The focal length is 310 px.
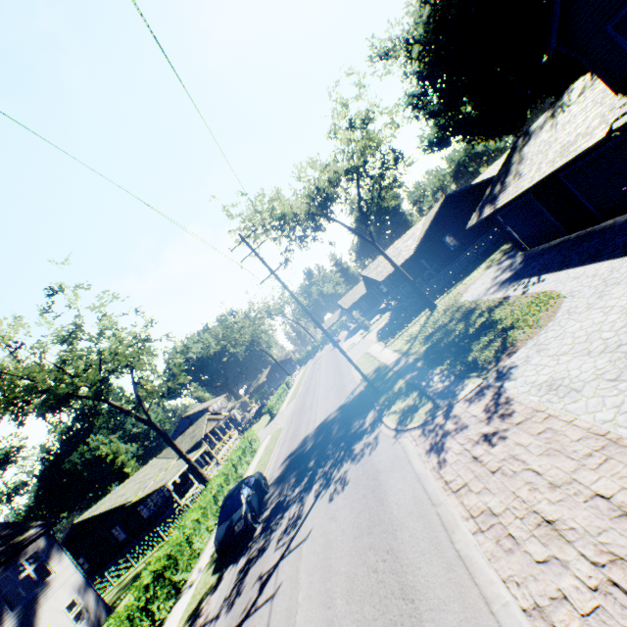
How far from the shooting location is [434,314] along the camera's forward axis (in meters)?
23.6

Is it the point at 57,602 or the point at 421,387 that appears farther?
the point at 57,602

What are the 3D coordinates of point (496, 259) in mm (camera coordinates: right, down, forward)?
(14115, -4200, 24219)

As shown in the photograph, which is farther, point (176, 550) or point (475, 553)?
point (176, 550)

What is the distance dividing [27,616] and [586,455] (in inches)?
1098

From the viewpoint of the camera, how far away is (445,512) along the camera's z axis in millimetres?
6969

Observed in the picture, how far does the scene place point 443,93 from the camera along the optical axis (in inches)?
1415

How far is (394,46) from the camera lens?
35219 mm

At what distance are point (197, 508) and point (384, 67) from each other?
48.6 m

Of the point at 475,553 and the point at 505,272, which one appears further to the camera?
the point at 505,272

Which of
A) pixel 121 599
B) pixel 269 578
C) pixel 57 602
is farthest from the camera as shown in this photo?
pixel 121 599

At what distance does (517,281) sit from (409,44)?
107 ft

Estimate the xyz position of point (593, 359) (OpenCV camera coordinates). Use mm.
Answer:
(6799, 1107, 7621)

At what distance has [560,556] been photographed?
4613mm

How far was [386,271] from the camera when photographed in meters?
32.8

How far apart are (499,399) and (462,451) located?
6.55 feet

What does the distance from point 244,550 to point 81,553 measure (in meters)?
32.8

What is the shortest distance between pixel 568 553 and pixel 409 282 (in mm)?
22460

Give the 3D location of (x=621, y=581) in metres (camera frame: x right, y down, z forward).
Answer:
(3.85, 3.35, 3.92)

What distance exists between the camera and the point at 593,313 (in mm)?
9188

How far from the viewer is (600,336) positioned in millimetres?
8117

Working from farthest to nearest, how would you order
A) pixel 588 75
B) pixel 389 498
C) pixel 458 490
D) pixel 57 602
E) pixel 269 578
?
pixel 57 602 > pixel 588 75 > pixel 269 578 > pixel 389 498 > pixel 458 490

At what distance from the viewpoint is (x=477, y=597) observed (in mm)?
5043
